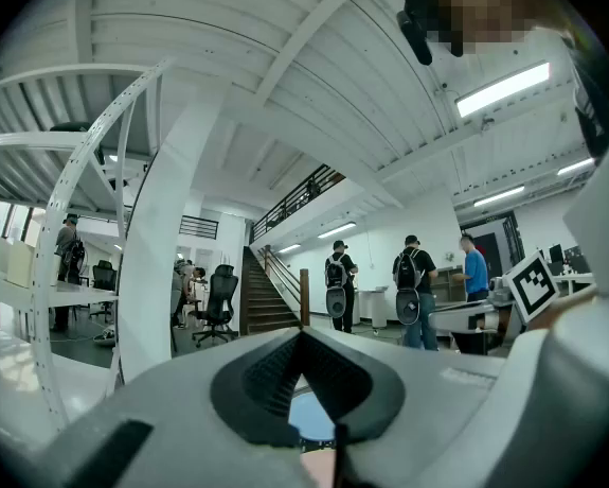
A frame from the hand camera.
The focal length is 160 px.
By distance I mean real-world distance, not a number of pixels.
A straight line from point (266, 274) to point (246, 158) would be 4.58 meters long.
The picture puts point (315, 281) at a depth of 4.94 meters.
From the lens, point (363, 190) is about 2.53 meters away.
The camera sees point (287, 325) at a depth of 3.00 meters.
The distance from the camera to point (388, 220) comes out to 3.41 meters.
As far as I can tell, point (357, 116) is 1.42 meters from the camera.
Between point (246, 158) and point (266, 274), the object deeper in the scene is point (246, 158).
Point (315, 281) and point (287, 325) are 2.10 meters apart.
